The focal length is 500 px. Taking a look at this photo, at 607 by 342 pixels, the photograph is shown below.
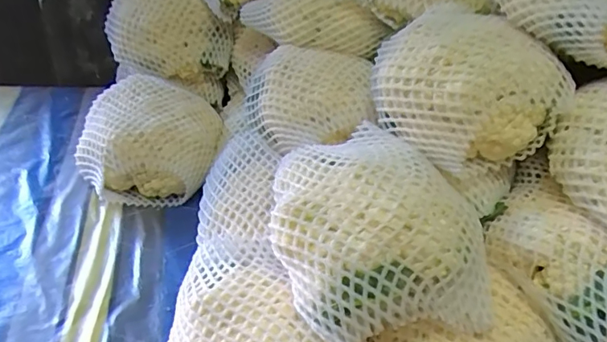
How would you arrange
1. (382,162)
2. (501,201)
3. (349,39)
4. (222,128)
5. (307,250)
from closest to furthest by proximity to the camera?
(307,250) < (382,162) < (501,201) < (349,39) < (222,128)

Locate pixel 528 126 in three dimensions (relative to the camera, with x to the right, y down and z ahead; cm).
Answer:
(24.3, -4.8, 53.4)

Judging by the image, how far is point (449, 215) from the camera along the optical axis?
0.485m

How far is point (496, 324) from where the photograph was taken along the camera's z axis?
1.574 feet

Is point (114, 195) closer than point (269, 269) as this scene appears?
No

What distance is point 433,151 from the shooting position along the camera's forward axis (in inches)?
21.65

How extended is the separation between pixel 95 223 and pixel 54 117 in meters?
0.369

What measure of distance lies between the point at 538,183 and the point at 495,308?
17.2cm

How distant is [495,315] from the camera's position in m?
0.483

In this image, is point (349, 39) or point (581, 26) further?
point (349, 39)

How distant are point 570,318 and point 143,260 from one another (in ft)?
1.716

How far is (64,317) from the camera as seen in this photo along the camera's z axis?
0.606 meters

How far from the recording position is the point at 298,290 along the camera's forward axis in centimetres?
45.8

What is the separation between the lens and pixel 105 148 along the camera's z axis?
734 millimetres

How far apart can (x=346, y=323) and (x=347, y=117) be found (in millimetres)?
313

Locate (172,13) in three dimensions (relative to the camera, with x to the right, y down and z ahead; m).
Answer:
(-0.246, -0.296, 0.929)

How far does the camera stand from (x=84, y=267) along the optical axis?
0.670 metres

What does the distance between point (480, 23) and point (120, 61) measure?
63.4 cm

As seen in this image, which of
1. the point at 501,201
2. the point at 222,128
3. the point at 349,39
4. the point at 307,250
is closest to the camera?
the point at 307,250

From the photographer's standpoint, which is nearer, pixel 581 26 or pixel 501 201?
pixel 581 26

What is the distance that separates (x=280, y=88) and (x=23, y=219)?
1.410 ft

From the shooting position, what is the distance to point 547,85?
1.738ft

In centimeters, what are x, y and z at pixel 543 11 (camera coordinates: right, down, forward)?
(26.3, -17.4, 54.0)
